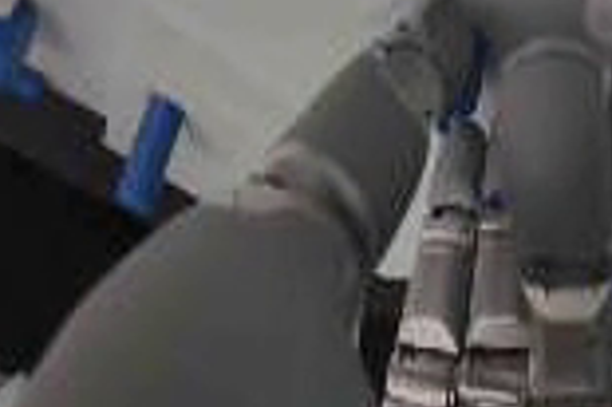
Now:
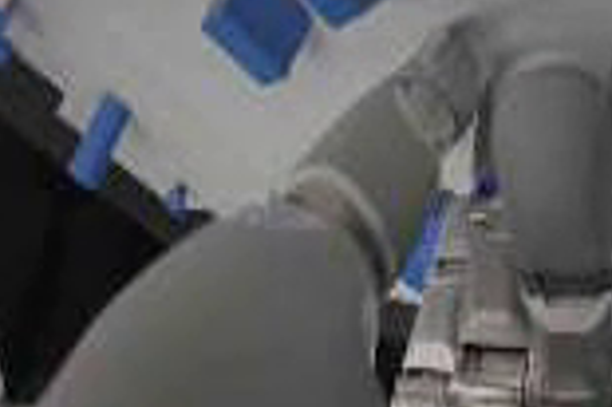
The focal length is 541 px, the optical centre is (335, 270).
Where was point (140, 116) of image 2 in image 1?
[195, 118]
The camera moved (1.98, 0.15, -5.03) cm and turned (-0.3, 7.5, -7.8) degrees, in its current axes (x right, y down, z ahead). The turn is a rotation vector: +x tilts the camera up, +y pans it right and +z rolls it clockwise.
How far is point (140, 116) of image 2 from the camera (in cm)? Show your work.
Match in image 1: (195, 118)
Lens distortion: too large to triangulate
Depth ≈ 24.8 cm
